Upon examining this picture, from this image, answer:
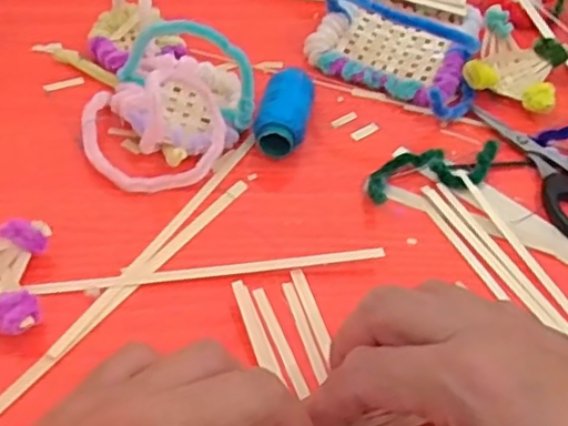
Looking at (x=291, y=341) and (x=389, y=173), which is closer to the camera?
(x=291, y=341)

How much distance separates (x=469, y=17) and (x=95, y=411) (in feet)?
1.155

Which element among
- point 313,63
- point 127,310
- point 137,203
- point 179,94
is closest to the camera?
point 127,310

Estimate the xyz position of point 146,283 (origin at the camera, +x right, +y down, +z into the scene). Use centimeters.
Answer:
(-6.1, 3.1, 30.8)

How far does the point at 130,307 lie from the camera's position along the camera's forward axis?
0.303 m

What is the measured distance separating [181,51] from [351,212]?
0.140 metres

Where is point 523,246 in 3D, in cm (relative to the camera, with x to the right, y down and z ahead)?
(11.6, 1.6, 34.6)

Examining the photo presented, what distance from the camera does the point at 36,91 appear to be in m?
0.380

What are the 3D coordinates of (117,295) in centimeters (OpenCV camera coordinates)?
(-7.3, 3.6, 30.4)

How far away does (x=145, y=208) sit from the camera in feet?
1.111

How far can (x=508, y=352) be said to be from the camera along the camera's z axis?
0.221 meters

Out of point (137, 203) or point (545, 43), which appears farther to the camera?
point (545, 43)

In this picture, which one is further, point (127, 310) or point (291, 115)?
point (291, 115)

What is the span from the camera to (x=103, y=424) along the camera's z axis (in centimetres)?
20.4

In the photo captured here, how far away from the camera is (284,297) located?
31.5 cm

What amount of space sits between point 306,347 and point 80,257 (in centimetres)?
10.9

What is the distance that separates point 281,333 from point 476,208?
4.90 inches

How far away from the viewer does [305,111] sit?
1.199 ft

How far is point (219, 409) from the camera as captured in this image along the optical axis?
214mm

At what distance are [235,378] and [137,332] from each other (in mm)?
88

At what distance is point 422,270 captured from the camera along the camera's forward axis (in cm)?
33.6

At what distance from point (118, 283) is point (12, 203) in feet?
0.237

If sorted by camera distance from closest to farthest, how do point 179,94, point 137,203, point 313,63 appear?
point 137,203
point 179,94
point 313,63
